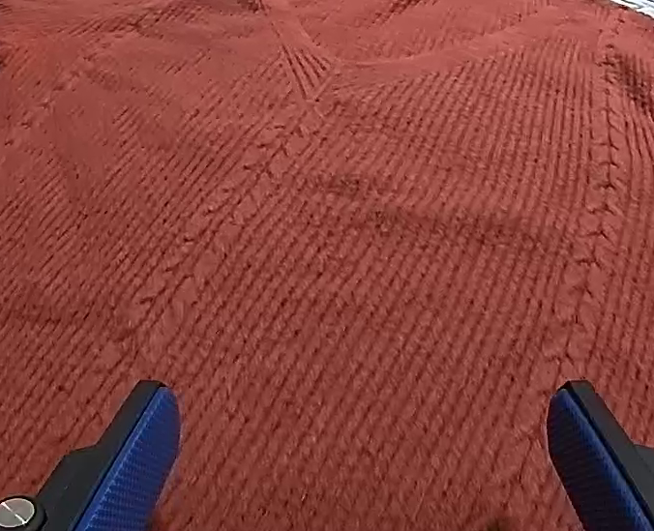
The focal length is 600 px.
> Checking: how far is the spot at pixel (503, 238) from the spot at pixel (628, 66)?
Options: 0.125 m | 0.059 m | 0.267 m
0.125 m
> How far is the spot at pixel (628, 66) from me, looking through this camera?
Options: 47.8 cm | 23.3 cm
23.3 cm
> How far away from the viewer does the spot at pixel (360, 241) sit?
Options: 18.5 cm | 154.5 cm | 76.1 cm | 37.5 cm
18.5 cm
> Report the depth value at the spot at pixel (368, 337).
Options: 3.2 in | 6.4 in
6.4 in
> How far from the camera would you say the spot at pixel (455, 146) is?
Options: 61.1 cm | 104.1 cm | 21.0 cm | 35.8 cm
21.0 cm
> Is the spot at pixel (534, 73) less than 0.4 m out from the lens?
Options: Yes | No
Yes
